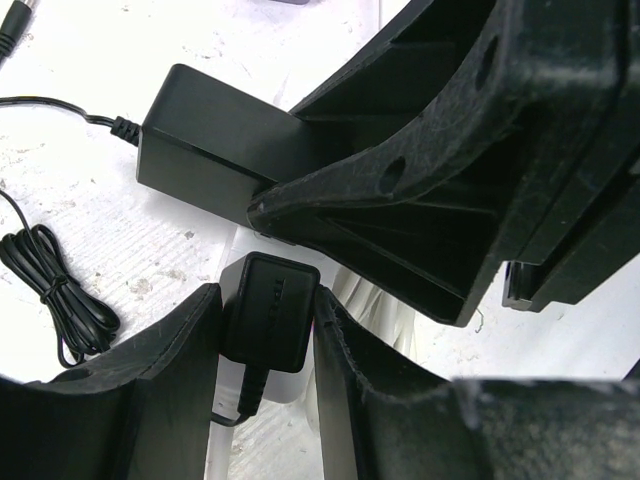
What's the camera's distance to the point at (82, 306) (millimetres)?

179mm

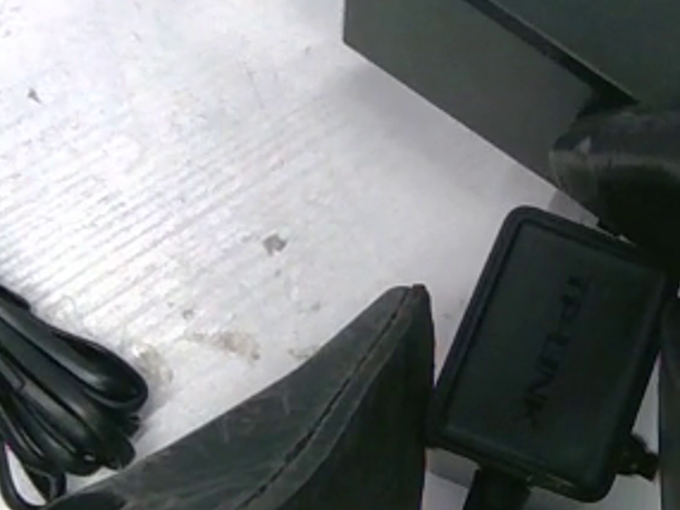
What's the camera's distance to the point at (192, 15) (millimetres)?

215mm

